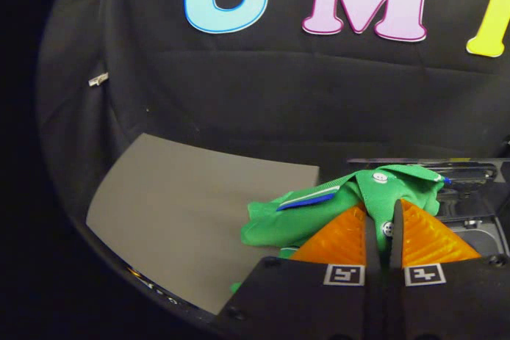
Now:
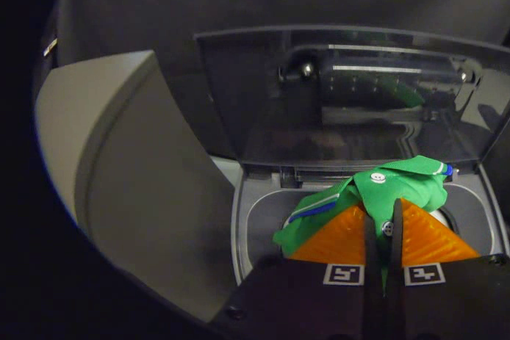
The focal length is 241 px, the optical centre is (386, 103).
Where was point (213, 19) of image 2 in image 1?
[292, 101]
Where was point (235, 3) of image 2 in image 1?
[312, 91]
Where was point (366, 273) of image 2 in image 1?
on the gripper
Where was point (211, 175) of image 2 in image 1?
hidden
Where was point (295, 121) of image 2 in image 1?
hidden
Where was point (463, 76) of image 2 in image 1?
[488, 176]
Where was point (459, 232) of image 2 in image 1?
hidden
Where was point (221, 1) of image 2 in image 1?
[300, 88]
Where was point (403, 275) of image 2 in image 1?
on the gripper
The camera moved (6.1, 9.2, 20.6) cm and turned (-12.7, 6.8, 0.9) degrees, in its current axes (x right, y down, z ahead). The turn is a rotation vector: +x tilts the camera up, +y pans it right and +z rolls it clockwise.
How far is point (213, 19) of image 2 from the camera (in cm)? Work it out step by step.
Same point in image 1: (292, 101)
Lens distortion: too large to triangulate
Depth ≈ 47.3 cm
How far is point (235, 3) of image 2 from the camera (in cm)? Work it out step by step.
Same point in image 1: (312, 91)
Lens distortion: too large to triangulate
Depth ≈ 46.8 cm
